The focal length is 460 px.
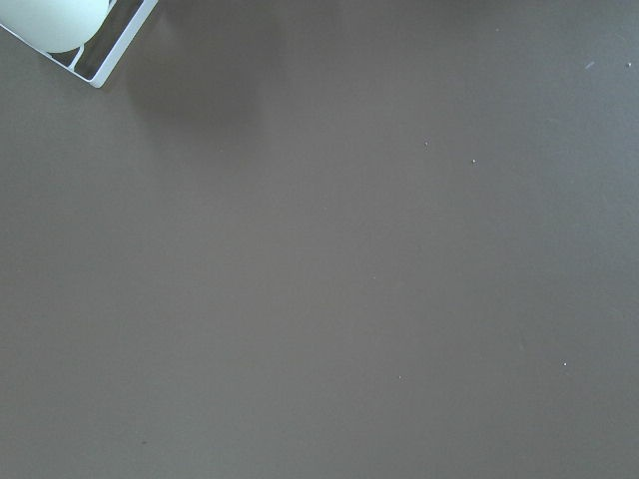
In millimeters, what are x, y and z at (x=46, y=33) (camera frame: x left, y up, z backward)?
(188, 144, -318)

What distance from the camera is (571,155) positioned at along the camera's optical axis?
1.247 ft

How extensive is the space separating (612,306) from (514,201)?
114 mm

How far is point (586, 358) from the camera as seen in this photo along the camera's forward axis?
0.37 m

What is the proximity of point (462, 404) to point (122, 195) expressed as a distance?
0.33 meters

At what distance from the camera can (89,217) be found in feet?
1.32

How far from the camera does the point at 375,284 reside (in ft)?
1.26

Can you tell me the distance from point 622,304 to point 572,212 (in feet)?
0.27

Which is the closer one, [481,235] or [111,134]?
[481,235]

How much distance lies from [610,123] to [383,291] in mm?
232

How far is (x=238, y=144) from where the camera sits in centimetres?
39.7

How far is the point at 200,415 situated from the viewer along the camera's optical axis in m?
0.39

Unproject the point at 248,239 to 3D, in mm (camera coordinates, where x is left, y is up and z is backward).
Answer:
(61, 3, -392)

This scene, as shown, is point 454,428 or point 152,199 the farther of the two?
point 152,199

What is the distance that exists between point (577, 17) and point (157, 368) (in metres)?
0.46

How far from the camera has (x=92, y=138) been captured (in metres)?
0.41

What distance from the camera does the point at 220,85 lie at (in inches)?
15.82

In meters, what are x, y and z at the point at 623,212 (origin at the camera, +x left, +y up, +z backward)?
(-0.246, 0.024, -0.375)

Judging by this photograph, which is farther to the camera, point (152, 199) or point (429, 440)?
point (152, 199)

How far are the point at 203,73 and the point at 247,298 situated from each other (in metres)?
0.20

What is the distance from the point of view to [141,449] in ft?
1.27
